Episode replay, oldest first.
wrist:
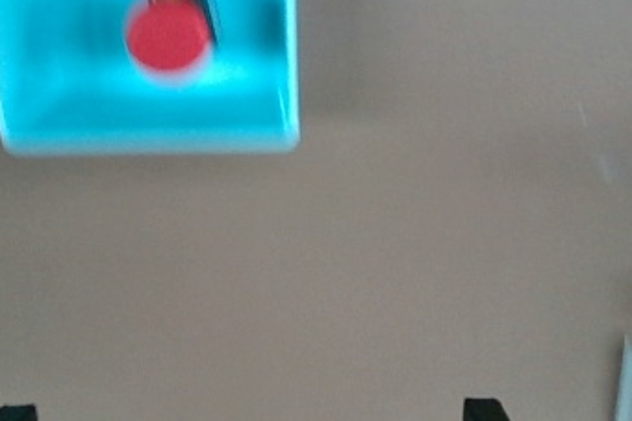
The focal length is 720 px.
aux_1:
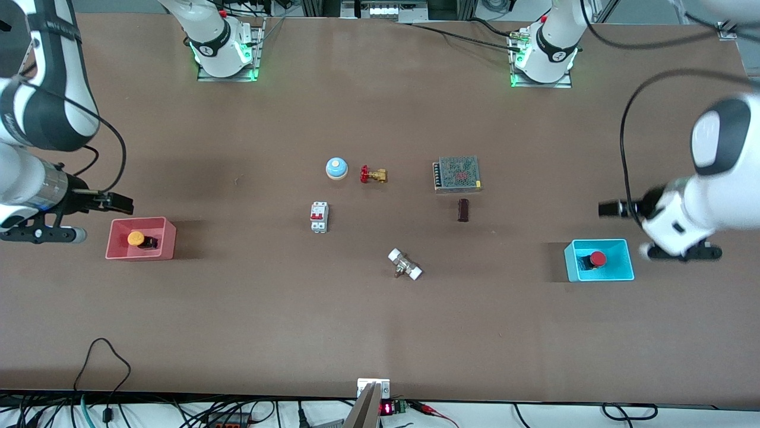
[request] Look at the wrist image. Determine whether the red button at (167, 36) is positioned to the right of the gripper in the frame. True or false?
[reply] False.
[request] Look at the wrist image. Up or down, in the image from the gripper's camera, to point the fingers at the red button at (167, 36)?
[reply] Up.
